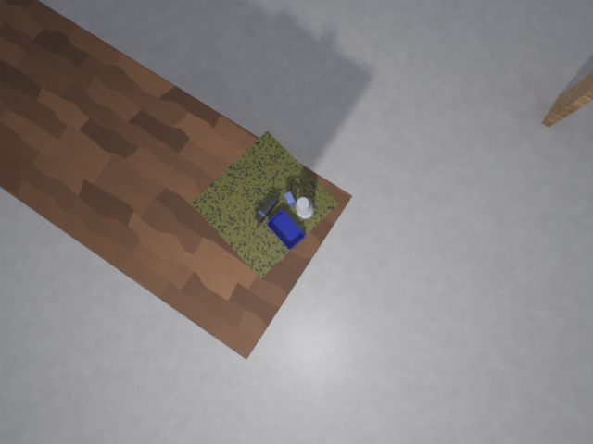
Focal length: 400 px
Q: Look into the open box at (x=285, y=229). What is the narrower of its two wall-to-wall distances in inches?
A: approx. 2.3 inches
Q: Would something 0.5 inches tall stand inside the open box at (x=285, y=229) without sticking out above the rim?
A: yes
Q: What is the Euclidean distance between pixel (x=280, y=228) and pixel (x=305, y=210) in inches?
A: approx. 5.8 inches
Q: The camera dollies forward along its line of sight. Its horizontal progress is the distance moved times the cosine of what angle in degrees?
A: approx. 83 deg
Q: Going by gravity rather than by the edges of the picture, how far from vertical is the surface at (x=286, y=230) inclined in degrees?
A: approx. 90 deg
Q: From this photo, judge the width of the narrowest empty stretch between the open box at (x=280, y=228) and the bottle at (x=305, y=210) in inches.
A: approx. 0.9 inches
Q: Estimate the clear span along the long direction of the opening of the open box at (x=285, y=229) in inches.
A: approx. 3.8 inches
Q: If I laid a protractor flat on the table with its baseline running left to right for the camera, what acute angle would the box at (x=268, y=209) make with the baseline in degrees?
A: approx. 50 deg
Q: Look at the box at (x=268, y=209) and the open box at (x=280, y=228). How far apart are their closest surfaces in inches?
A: approx. 0.7 inches
